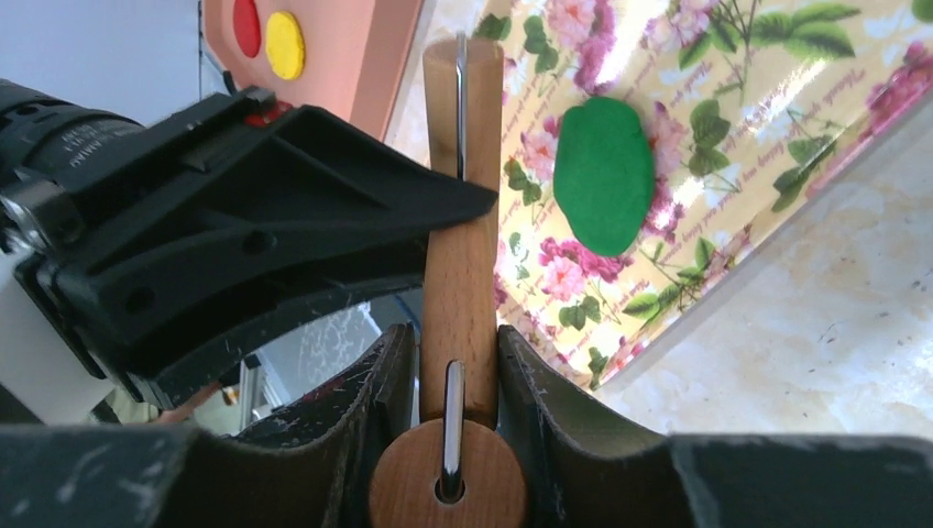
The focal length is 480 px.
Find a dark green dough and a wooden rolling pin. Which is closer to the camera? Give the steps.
Dark green dough: pixel (604, 164), depth ~ 26.9 cm
Wooden rolling pin: pixel (409, 501), depth ~ 8.5 cm
Compare the depths: 8.5 < 26.9
Closer to the camera: wooden rolling pin
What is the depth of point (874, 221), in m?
0.199
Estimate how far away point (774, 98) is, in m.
0.211
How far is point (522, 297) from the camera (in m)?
0.356
